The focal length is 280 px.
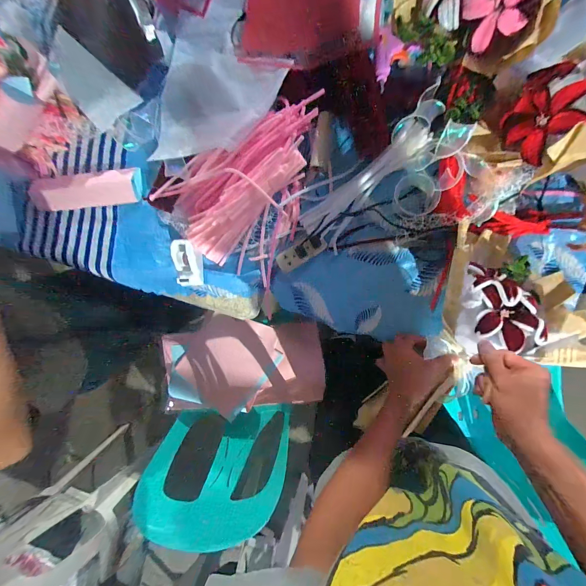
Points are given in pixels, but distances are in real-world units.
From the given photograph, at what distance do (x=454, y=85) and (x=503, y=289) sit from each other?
40.2cm

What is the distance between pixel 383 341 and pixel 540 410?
0.296m

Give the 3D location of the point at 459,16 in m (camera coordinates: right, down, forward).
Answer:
(0.294, -0.486, 0.501)

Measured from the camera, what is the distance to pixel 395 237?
599 millimetres

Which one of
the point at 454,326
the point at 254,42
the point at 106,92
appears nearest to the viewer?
the point at 454,326

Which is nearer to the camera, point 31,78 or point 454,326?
point 454,326

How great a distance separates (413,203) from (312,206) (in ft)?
0.686

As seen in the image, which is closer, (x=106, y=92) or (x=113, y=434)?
(x=106, y=92)

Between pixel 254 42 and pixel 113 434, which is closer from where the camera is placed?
pixel 254 42

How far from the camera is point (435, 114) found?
20.96 inches

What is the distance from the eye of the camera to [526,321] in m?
0.476

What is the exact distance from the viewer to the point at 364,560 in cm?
29.2

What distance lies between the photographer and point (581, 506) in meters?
0.300

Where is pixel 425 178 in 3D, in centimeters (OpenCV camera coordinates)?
(26.2, -22.5, 56.0)

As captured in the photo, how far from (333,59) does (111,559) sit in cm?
201.8

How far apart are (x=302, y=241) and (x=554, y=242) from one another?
49.7 cm

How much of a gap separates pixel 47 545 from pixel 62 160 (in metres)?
1.404

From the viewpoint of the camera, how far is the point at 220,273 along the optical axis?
65.3cm

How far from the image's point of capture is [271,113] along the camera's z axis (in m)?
0.578

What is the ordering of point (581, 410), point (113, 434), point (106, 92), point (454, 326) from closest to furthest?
point (454, 326) → point (106, 92) → point (581, 410) → point (113, 434)

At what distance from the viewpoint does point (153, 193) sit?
2.028ft

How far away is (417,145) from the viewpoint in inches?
22.37

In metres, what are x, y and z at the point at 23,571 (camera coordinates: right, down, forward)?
(-0.982, 1.017, 1.046)
